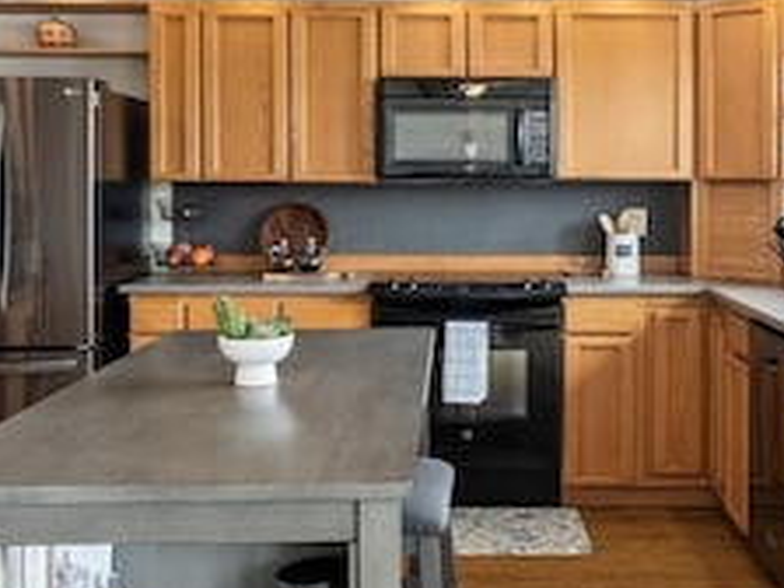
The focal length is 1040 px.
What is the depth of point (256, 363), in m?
2.414
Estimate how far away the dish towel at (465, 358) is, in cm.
435.2
